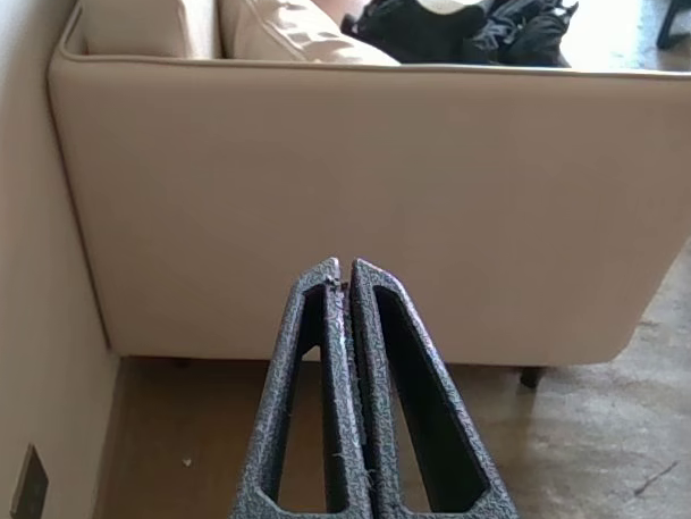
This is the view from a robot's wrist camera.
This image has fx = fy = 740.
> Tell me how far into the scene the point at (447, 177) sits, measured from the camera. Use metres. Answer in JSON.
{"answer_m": 0.951}
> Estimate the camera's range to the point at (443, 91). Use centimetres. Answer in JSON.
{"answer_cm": 86.7}
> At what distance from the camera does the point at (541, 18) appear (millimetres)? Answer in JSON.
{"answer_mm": 1335}
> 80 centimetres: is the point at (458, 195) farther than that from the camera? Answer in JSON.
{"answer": true}
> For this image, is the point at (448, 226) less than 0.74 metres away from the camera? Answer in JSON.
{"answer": false}
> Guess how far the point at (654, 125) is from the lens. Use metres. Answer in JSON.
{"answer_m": 0.919}
